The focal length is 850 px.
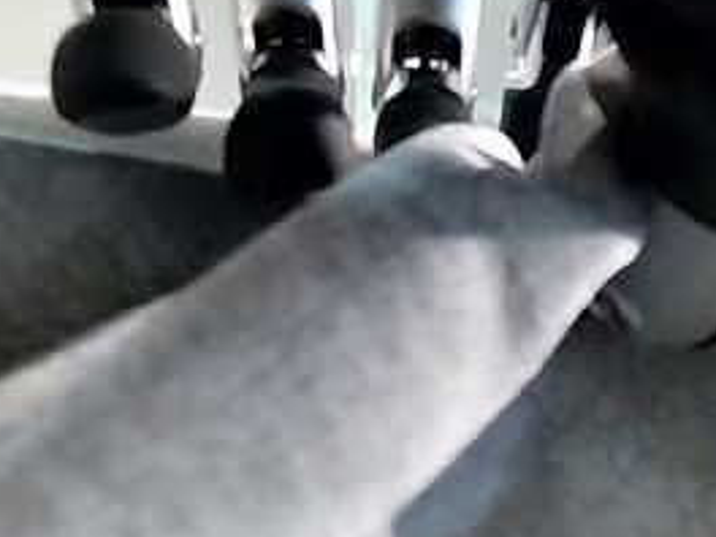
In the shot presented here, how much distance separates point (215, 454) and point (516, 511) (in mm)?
32

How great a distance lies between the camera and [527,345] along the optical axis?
8.3 centimetres

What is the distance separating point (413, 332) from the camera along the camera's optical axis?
0.08 m

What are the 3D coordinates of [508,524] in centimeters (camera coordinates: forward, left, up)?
(8.4, -1.5, -2.5)

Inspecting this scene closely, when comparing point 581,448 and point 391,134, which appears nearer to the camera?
point 581,448

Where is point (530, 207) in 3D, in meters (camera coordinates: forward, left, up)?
(0.085, -0.018, 0.006)

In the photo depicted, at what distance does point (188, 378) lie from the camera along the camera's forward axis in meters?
0.07

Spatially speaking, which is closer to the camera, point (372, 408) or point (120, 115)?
point (372, 408)

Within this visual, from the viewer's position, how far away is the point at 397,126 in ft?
0.42

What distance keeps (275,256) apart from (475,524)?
0.03m

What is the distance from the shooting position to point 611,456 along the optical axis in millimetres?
87

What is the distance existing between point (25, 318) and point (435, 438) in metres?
0.05

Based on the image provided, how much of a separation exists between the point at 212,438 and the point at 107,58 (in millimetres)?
66

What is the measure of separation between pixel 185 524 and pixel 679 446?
51 mm

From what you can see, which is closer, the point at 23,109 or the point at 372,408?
the point at 372,408

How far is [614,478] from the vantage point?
86mm

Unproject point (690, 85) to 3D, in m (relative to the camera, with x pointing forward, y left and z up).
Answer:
(0.070, -0.028, 0.016)

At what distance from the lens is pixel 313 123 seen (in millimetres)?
119

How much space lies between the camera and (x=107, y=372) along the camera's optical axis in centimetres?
7.6

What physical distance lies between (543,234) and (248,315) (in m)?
0.03

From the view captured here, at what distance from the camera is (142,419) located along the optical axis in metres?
0.07
